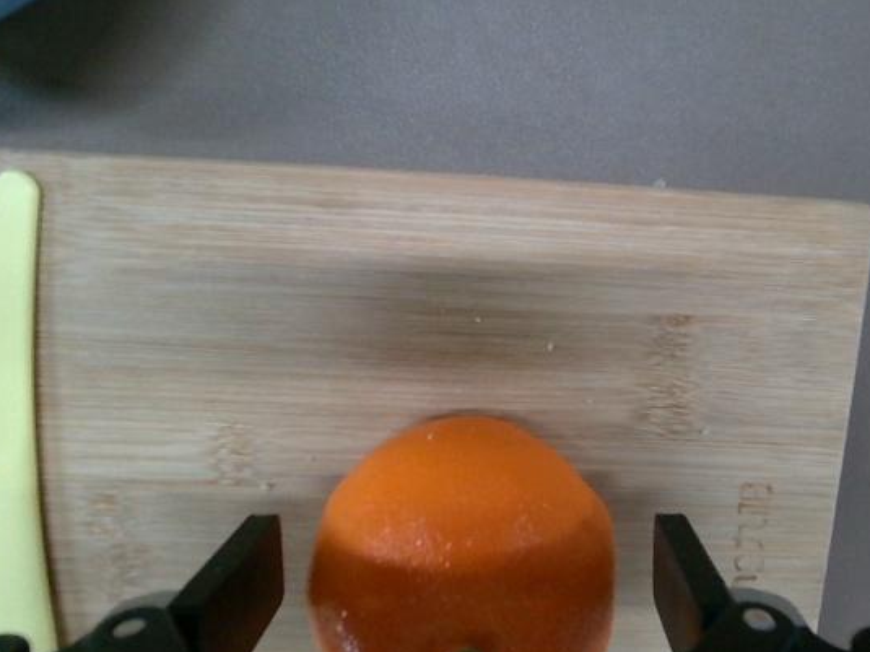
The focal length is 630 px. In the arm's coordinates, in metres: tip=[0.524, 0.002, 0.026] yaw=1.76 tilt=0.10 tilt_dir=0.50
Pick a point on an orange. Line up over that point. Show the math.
Orange: at (465, 552)
Going straight down, the gripper lands at: (469, 528)
Error right in the image ~ 0.000 m
Error up in the image ~ 0.013 m, after correcting for the viewing angle (in raw pixels, the point is below the landing spot)
Image right, in the arm's axes = (cos(yaw), sin(yaw)) = (cos(1.76), sin(1.76)) = (-0.188, 0.982)
Image up, in the arm's axes = (-sin(yaw), cos(yaw)) = (-0.982, -0.188)
Move = error right * image right + error up * image up = 0.000 * (-0.188, 0.982) + 0.013 * (-0.982, -0.188) = (-0.013, -0.002) m
Target = tip + move = (0.524, 0.002) + (-0.013, -0.002) = (0.511, 0.000) m
Distance to move = sqrt((-0.013)**2 + (-0.002)**2) = 0.013 m
Lined up to begin with (within 0.02 m)? 0.013 < 0.02, so yes
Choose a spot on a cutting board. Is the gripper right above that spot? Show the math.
Cutting board: at (249, 322)
Going straight down, the gripper lands at: (469, 528)
Error right in the image ~ -0.059 m
Error up in the image ~ 0.052 m
Image right, in the arm's axes = (cos(yaw), sin(yaw)) = (cos(1.76), sin(1.76)) = (-0.188, 0.982)
Image up, in the arm's axes = (-sin(yaw), cos(yaw)) = (-0.982, -0.188)
Move = error right * image right + error up * image up = -0.059 * (-0.188, 0.982) + 0.052 * (-0.982, -0.188) = (-0.040, -0.068) m
Target = tip + move = (0.524, 0.002) + (-0.040, -0.068) = (0.484, -0.066) m
Distance to move = sqrt((-0.040)**2 + (-0.068)**2) = 0.079 m
Lined up (within 0.02 m)? 0.079 >= 0.02, so no
